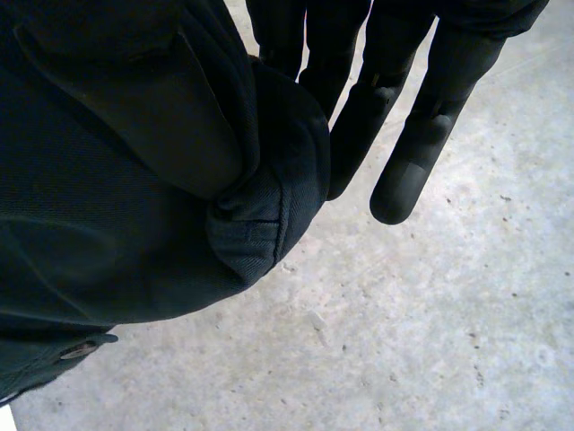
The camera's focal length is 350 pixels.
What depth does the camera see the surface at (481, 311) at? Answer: 71.8 centimeters
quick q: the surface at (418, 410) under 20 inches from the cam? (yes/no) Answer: no
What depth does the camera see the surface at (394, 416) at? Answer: 66.5 centimeters
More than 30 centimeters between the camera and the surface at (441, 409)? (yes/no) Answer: yes
